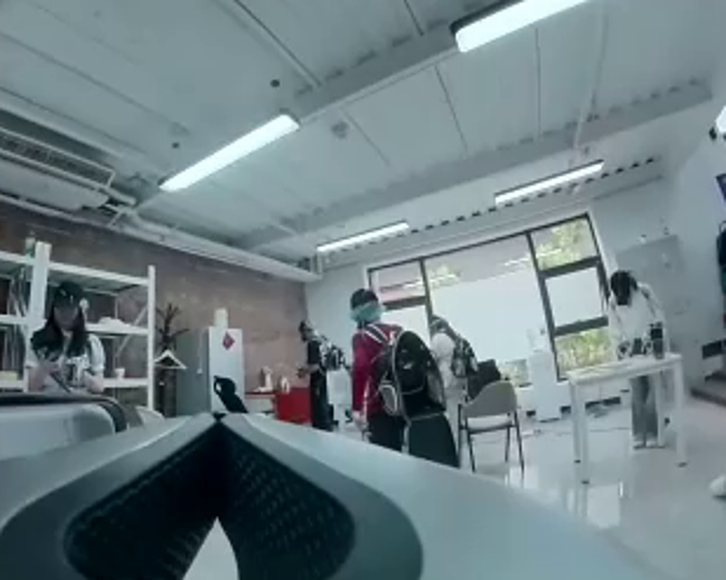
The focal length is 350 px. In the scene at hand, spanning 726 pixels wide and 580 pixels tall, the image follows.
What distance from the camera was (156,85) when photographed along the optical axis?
1771 millimetres

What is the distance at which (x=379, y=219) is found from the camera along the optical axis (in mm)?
5022

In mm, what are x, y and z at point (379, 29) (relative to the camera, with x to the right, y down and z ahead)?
(195, -1500, 1844)

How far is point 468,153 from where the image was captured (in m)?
3.637

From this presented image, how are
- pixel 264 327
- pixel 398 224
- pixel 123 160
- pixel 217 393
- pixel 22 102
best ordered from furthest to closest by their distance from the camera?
pixel 264 327
pixel 398 224
pixel 217 393
pixel 123 160
pixel 22 102

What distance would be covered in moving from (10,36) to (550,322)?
6545mm

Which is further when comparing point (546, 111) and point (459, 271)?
point (459, 271)

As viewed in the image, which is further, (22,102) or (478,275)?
(478,275)

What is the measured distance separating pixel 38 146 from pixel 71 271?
982 mm

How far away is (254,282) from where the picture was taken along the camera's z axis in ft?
16.592

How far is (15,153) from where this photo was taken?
154.0 centimetres

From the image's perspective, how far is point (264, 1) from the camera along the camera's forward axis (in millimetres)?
1452

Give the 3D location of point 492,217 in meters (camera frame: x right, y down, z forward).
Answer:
(1.936, -1.024, 5.429)

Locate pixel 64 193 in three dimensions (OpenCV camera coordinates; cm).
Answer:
(-234.9, -75.5, 211.2)

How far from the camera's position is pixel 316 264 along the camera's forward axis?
19.928ft

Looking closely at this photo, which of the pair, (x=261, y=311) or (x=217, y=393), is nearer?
(x=217, y=393)

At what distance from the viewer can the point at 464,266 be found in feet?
19.230

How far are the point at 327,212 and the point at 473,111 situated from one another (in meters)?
2.047

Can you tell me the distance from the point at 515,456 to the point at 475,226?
3225 millimetres

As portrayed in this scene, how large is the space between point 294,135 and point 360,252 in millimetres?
3425

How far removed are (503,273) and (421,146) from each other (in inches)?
117.43

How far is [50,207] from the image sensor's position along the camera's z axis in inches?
88.08

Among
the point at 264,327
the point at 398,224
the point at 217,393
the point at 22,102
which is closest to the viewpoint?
the point at 22,102
